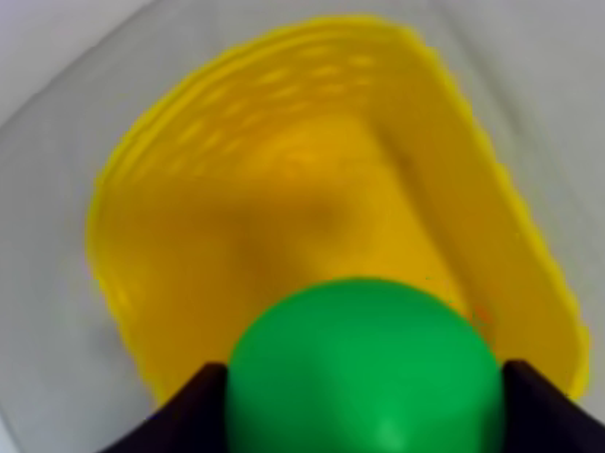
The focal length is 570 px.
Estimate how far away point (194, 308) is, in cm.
31.2
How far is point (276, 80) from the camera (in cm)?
25.3
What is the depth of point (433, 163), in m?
0.294
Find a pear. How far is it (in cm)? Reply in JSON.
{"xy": [366, 402], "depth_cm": 10.9}
